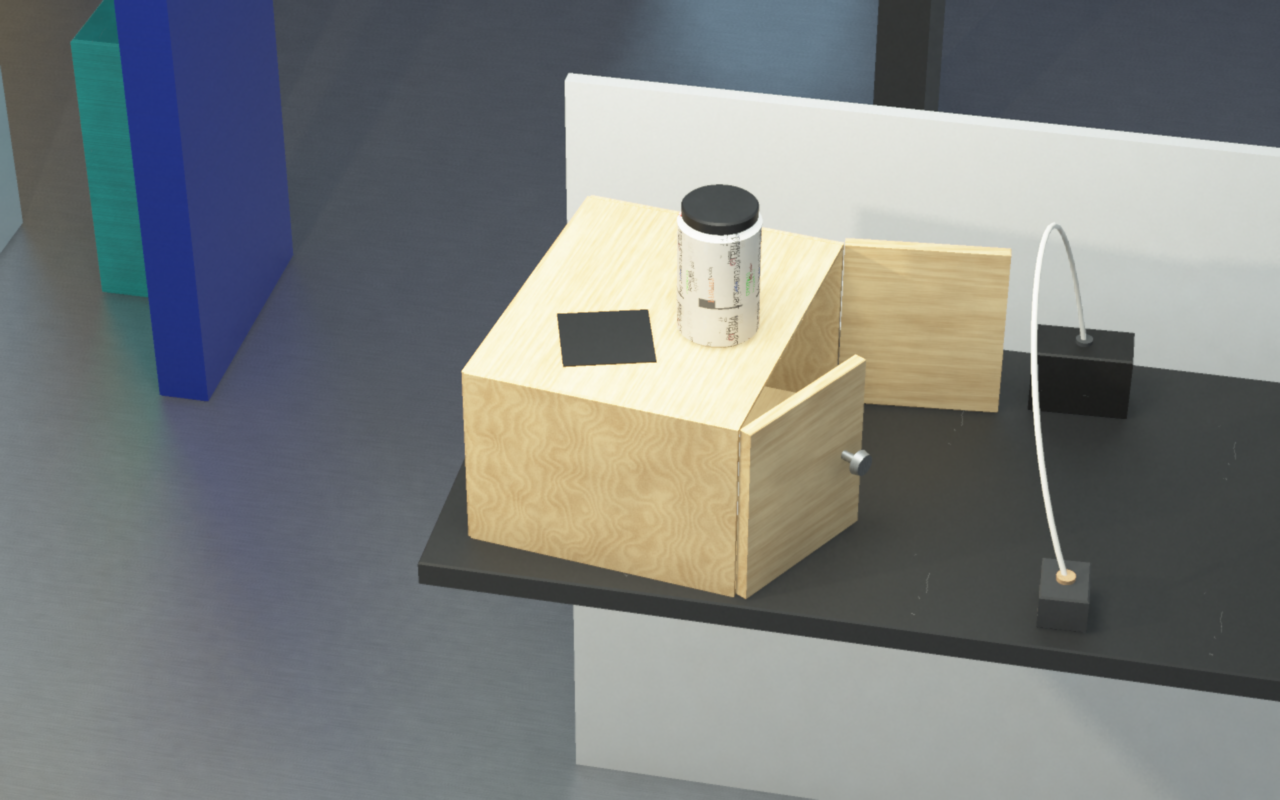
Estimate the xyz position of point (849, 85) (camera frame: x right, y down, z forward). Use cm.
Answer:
(41.7, -62.5, 577.9)

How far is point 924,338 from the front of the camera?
3.211m

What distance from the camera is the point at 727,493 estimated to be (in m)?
2.921

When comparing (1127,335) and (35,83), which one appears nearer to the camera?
(1127,335)

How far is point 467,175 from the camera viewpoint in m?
5.495

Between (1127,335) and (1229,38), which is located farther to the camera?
(1229,38)

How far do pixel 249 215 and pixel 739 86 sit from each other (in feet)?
3.986

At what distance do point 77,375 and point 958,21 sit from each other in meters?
2.062

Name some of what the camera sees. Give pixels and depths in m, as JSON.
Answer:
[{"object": "tile", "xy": [606, 338], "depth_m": 3.001}]

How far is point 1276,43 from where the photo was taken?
233.17 inches

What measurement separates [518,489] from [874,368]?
1.534 ft

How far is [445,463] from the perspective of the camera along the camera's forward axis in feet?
15.585

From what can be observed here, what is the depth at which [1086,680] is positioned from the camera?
3.877 m

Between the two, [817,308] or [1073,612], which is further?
[817,308]

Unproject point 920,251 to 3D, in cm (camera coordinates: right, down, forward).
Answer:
(30.4, -16.1, 314.7)

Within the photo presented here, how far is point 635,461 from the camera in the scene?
2.939 metres

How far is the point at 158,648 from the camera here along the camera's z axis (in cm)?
437.0

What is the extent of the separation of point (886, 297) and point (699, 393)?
0.352m
